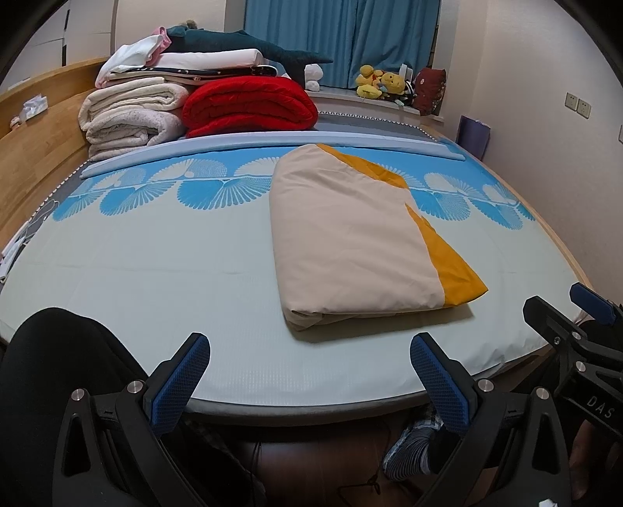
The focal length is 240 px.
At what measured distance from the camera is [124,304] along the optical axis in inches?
11.50

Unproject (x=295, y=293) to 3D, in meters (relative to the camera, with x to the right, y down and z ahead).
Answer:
(-0.017, 0.033, 0.282)

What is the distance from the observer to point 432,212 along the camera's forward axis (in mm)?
548

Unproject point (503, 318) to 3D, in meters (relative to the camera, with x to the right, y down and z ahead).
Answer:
(0.363, 0.100, 0.332)

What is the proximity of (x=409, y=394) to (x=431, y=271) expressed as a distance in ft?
0.563

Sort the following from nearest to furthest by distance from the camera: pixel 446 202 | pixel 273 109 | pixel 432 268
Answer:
pixel 432 268
pixel 446 202
pixel 273 109

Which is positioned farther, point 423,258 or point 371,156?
point 371,156

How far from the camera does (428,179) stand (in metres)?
0.703

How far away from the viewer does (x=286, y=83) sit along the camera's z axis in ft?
2.422

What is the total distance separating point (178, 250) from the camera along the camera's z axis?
38.0 cm

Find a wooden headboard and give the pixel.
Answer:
[35,155]

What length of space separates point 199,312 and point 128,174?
2.245ft

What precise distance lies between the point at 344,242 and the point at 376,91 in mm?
1345

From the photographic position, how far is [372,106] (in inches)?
46.72

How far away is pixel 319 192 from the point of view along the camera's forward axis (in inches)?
14.53

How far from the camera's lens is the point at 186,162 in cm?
64.6

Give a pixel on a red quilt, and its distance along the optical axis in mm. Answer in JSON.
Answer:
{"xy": [249, 105], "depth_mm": 711}

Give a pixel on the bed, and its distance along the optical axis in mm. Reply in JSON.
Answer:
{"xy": [136, 273], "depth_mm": 338}

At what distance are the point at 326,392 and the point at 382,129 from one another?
51.55 inches

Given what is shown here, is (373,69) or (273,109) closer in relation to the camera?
(273,109)
